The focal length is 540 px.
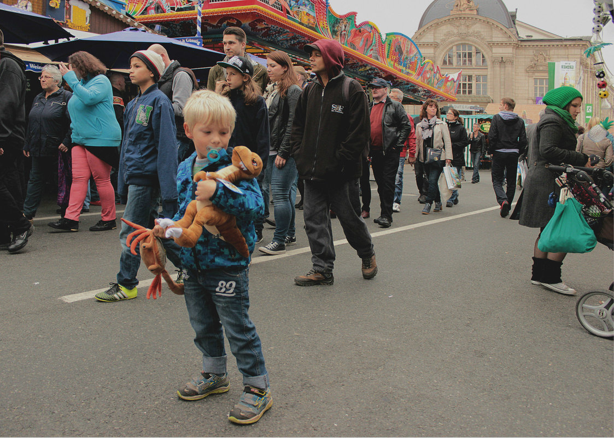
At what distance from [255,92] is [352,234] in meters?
1.59

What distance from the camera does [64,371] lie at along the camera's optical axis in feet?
9.09

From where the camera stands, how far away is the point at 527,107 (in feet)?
182

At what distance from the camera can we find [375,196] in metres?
11.0

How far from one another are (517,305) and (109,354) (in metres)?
2.88

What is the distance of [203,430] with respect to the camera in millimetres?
2281

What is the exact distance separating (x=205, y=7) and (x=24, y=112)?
23.1ft

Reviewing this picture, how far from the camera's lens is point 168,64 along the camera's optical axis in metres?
4.58

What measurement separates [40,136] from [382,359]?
19.6 ft

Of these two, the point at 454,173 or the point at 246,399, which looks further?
the point at 454,173

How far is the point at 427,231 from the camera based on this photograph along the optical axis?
7.13m

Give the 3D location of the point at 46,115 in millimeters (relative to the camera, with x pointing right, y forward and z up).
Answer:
(-3424, 7105, 1357)

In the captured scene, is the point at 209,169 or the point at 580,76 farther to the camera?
the point at 580,76

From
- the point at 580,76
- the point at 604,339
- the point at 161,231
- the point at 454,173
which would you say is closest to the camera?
the point at 161,231

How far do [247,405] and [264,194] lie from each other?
3.98 m

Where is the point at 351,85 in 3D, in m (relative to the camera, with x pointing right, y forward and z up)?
(0.36, 4.36, 1.08)

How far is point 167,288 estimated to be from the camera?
432 cm

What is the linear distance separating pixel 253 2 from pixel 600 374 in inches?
381

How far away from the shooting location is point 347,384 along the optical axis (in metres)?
2.70

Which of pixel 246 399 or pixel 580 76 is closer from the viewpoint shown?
pixel 246 399

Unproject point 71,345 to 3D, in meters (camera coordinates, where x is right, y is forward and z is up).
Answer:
(-1.35, 3.09, -0.73)

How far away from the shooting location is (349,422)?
2352mm

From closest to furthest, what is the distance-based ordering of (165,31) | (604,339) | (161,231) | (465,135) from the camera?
(161,231)
(604,339)
(465,135)
(165,31)
